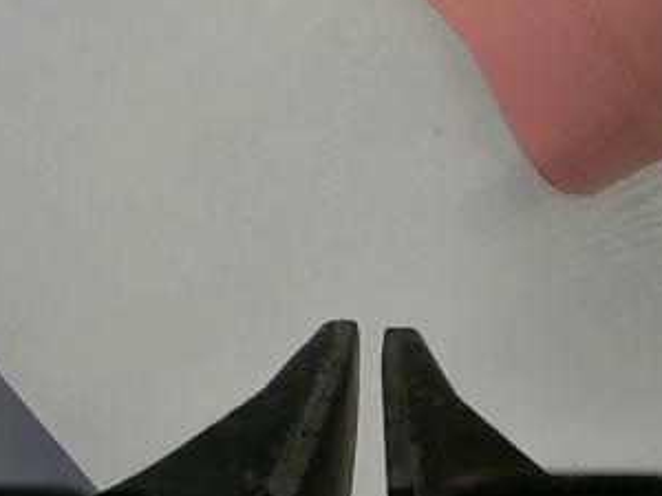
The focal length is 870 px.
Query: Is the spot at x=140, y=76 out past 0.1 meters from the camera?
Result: yes
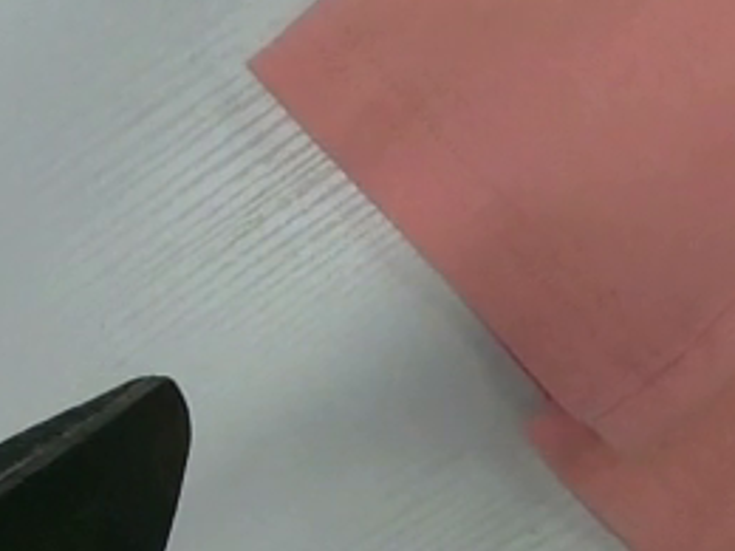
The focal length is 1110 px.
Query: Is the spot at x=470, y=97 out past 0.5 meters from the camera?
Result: no
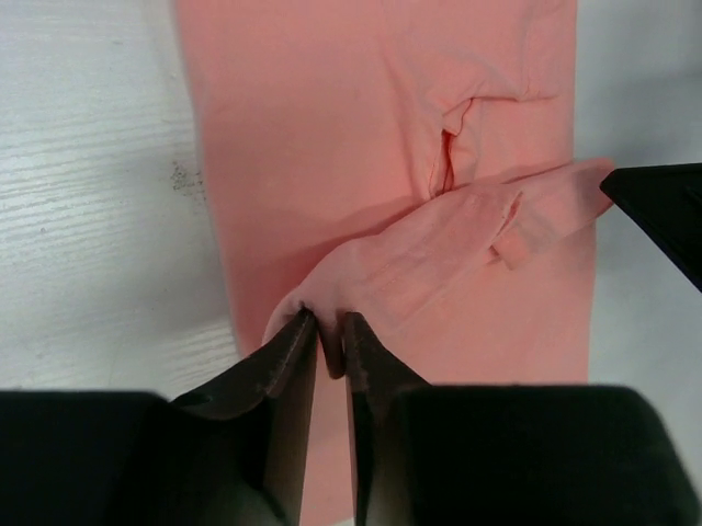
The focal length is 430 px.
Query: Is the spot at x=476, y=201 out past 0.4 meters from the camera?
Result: no
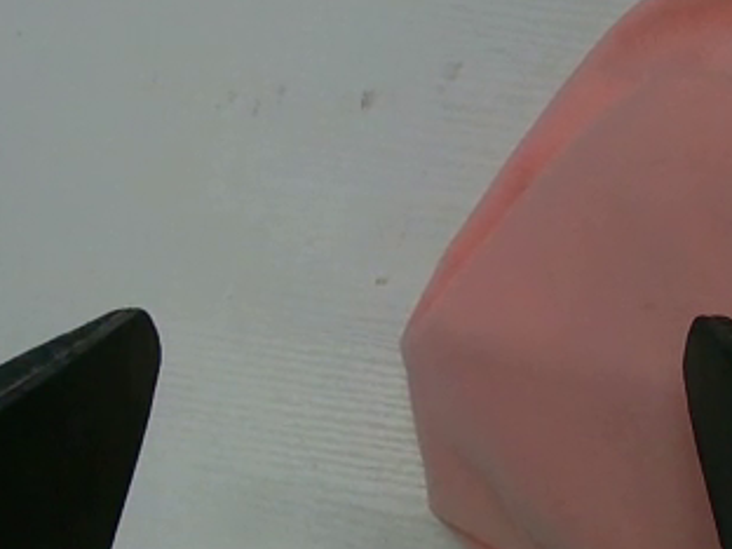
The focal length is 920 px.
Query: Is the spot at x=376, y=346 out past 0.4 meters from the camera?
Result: no
